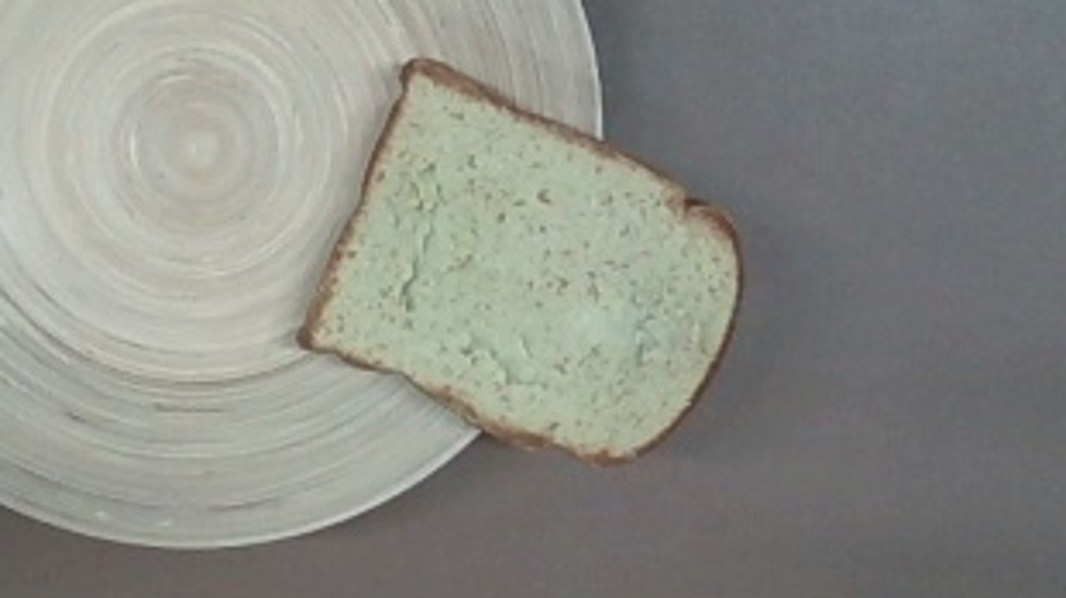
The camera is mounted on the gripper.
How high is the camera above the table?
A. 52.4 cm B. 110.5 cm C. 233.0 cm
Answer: A.
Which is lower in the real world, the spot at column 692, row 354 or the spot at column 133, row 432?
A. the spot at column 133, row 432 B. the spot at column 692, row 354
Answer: A.
